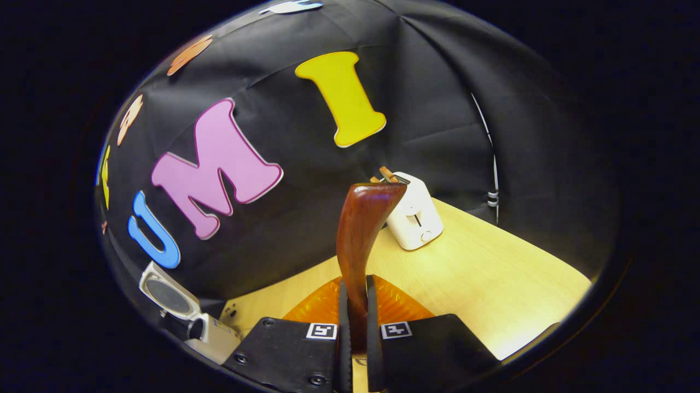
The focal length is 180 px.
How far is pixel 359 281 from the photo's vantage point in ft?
0.334

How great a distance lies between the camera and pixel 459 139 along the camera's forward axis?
1.379 feet

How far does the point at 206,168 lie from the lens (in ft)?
1.056

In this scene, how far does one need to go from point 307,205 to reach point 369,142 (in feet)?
0.861

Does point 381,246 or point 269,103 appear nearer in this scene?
point 269,103

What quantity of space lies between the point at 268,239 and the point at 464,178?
66.1cm

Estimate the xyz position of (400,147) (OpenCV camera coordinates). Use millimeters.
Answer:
(144, -183, 477)

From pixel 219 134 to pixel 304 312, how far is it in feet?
1.491

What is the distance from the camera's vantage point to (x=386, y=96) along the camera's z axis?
391 millimetres

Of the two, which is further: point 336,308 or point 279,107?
point 279,107

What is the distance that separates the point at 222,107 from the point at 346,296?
1.620 feet

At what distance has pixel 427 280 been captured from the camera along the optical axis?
298mm

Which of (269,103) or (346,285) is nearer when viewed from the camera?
(346,285)

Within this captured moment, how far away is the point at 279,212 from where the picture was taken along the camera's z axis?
452mm

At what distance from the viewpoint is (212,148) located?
0.310 meters

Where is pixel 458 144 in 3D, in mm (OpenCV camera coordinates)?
(323, -195, 431)

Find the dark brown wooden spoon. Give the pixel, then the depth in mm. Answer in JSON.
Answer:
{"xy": [361, 234], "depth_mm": 89}

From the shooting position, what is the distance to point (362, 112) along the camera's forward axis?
1.310 feet

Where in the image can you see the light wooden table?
(492, 278)
